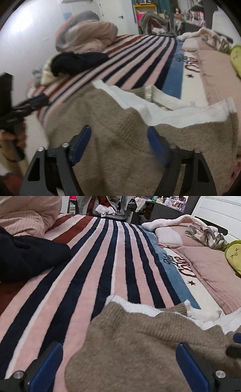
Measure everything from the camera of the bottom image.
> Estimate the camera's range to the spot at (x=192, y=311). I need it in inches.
Around 13.5 inches.
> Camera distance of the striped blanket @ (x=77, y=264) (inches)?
Estimated at 16.9 inches.
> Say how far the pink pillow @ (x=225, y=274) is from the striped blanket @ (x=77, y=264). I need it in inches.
Roughly 23.7 inches.
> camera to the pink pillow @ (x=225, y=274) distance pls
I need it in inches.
21.1 inches from the camera.
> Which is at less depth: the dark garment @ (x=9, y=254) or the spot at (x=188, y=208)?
The dark garment @ (x=9, y=254), it seems.
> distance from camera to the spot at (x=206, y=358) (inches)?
I'd say 6.3 inches.
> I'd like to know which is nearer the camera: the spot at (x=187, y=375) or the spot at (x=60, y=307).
The spot at (x=187, y=375), by the look of it.
